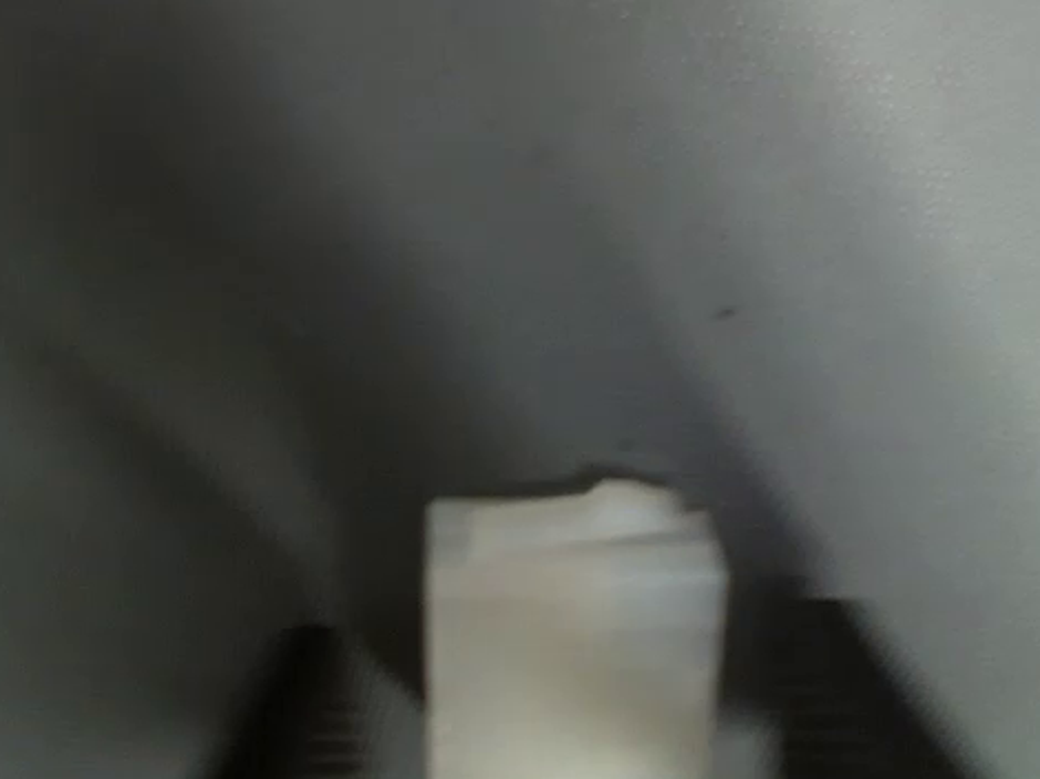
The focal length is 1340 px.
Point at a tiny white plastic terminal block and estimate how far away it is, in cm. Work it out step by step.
Pixel: (572, 651)
Edge pixels: (423, 647), (724, 647)
Apparent span = 724 − 423 = 301 px
Real span ≈ 2.5 cm
Depth = focal length × real span ÷ apparent span = 1340 × 2.5 ÷ 301 = 11.1 cm
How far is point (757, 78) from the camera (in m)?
0.101
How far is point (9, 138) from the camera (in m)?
0.102
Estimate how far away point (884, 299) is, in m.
0.108
